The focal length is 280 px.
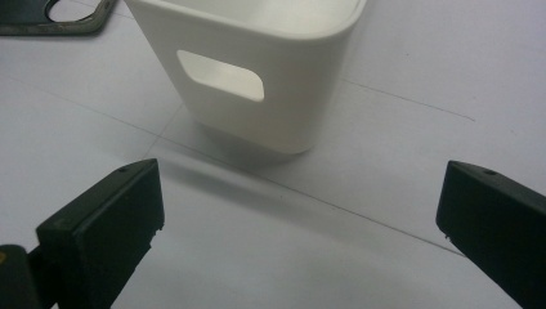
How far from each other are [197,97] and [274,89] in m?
0.056

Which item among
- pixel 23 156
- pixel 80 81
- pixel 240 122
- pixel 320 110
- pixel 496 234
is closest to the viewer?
pixel 496 234

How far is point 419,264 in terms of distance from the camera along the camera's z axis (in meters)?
0.148

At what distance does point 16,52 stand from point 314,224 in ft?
0.891

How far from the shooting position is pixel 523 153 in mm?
177

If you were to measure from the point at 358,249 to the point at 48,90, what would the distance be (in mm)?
242

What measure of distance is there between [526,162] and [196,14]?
208 mm

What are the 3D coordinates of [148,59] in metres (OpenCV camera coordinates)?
(-0.098, -0.074, 0.220)

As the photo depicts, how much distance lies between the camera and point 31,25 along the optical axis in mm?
234

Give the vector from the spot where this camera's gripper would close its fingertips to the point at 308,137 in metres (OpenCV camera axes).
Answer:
(0.011, -0.016, 0.042)

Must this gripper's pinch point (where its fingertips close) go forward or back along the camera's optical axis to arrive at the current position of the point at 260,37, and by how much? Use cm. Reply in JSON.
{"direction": "back", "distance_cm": 2.0}

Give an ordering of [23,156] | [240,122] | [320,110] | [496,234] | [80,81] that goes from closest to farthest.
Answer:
[496,234] → [320,110] → [240,122] → [23,156] → [80,81]

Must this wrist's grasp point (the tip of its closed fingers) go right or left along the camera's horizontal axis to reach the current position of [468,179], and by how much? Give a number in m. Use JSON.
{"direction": "right", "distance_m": 0.046}

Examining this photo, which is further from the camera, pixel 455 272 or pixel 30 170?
pixel 30 170

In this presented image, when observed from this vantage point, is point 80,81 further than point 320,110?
Yes

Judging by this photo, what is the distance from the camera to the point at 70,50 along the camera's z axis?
22.7 cm

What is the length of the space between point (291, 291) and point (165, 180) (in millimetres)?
97

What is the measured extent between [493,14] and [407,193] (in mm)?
194

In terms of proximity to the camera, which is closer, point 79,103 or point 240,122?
point 240,122

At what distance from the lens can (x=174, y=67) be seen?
13.6 cm

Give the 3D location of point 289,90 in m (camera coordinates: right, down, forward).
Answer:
(0.007, -0.026, 0.114)

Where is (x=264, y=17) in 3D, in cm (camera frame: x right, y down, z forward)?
(-0.7, -11.6, 23.7)

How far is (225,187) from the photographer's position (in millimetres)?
170

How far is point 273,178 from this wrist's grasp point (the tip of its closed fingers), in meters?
0.061

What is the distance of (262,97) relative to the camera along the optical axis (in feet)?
0.414

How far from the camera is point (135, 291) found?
14.4cm

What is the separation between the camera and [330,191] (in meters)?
0.168
